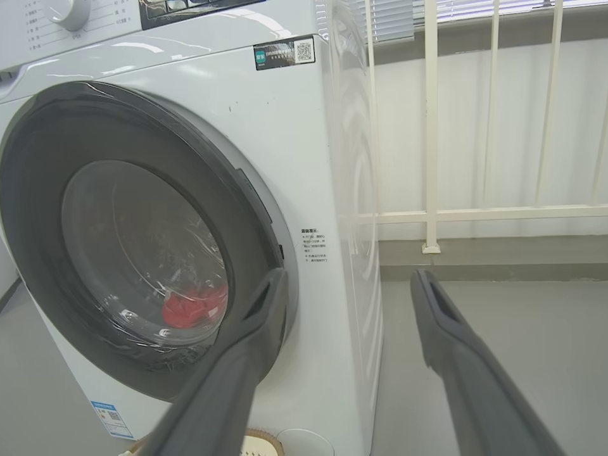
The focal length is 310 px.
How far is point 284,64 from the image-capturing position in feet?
1.069

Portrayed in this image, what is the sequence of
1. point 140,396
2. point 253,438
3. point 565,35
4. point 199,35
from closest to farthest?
point 199,35
point 253,438
point 140,396
point 565,35

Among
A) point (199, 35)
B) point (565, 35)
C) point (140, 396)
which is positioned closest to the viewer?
point (199, 35)

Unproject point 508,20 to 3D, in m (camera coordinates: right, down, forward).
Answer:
(0.635, -0.649, 0.871)

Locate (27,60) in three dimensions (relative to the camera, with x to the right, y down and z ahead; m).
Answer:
(-0.364, -0.221, 0.423)

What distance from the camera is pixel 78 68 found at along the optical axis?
402mm

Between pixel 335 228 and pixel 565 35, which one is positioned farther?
pixel 565 35

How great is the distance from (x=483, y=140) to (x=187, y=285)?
101.5 centimetres

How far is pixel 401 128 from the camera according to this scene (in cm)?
104.9

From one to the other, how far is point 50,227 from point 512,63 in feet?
4.084

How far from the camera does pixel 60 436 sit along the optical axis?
770mm

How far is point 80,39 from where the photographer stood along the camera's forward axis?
390mm

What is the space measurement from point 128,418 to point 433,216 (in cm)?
101.5

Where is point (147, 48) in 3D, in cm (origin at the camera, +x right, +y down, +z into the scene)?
(-18.0, -20.7, 36.7)

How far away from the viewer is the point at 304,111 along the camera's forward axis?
335 millimetres

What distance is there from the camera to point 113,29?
373 mm

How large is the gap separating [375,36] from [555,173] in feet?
2.557

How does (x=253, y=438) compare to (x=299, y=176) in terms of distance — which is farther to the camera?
(x=253, y=438)

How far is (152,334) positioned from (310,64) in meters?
0.499

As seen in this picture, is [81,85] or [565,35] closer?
[81,85]

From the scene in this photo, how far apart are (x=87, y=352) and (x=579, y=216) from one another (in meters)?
1.374

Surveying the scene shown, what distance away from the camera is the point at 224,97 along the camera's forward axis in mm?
357

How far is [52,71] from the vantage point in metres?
0.415
